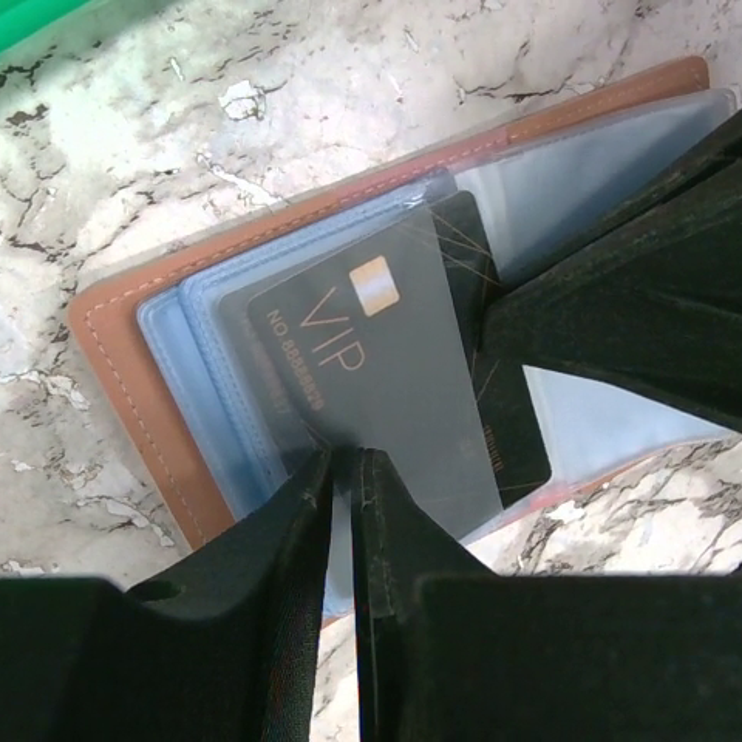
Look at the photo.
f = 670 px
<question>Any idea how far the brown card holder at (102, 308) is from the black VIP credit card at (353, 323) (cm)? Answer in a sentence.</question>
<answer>A straight line from the brown card holder at (102, 308) to the black VIP credit card at (353, 323) would be 5.0 cm long.</answer>
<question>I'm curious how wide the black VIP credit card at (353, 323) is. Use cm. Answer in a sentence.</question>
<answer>The true width of the black VIP credit card at (353, 323) is 3.9 cm.</answer>
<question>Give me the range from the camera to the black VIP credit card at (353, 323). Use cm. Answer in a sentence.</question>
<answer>Measured from the camera, the black VIP credit card at (353, 323) is 14.4 cm away.</answer>
